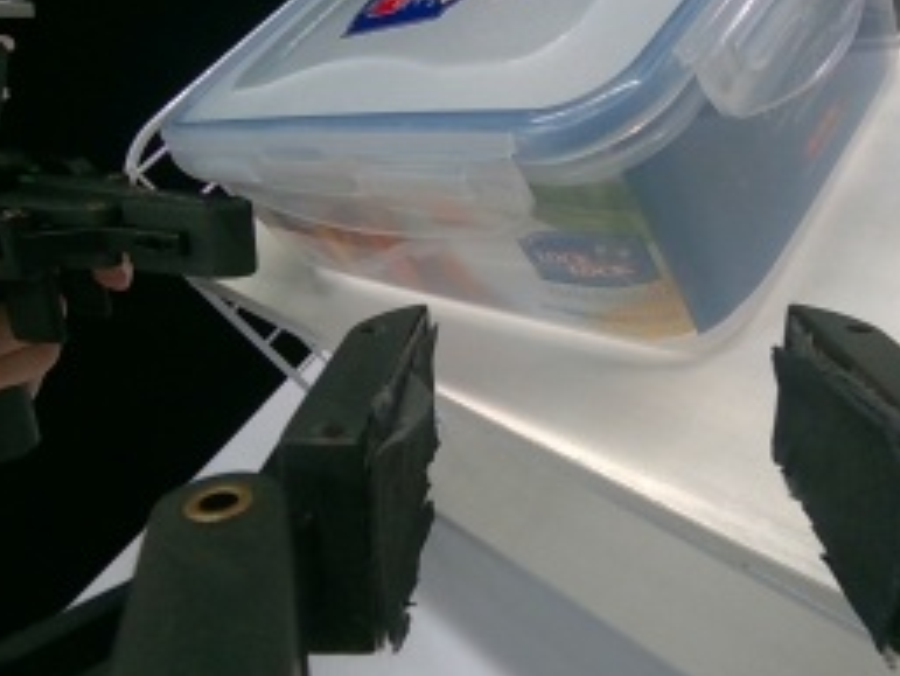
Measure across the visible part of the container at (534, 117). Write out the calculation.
Real size ≈ 19.6 cm
Edge pixels: (166, 122), (856, 122)
Apparent size = 856 - 166 = 690 px
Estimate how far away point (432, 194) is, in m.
0.167
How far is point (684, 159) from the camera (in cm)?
14.1
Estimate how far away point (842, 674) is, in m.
0.281
